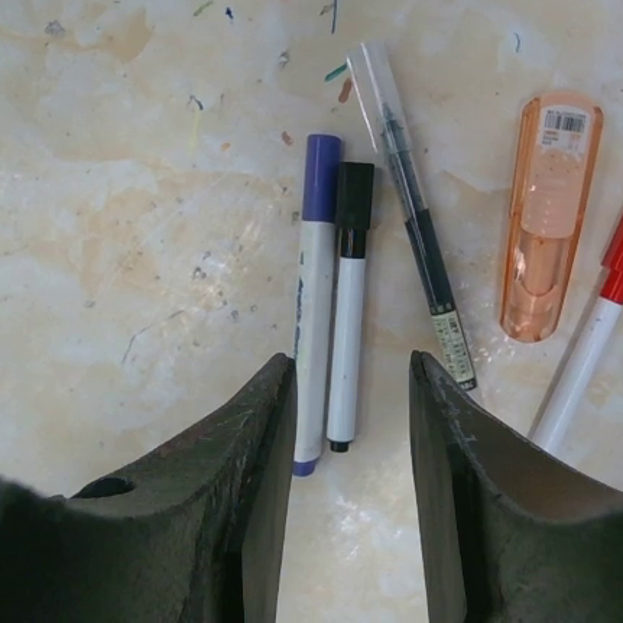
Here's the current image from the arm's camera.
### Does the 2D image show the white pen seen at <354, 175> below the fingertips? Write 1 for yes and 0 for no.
0

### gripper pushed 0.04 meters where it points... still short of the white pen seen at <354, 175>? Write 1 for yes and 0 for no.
1

